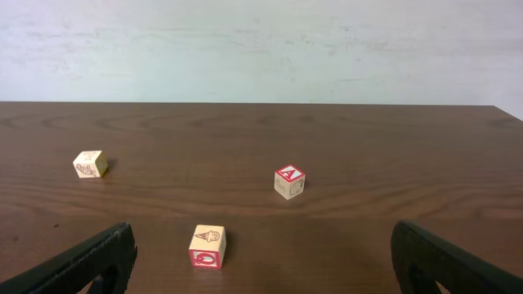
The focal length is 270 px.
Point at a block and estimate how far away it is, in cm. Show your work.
Location: (207, 245)
Opposite edges: (206, 267), (209, 225)
Apparent size = √((209 − 206)² + (267 − 225)²) = 42 px
Real size ≈ 4.1 cm
Depth = focal length × real size / apparent size = 270 × 4.1 / 42 = 26.4 cm
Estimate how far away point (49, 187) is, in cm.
36.6
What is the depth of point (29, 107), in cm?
58.5
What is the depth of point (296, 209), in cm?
33.8
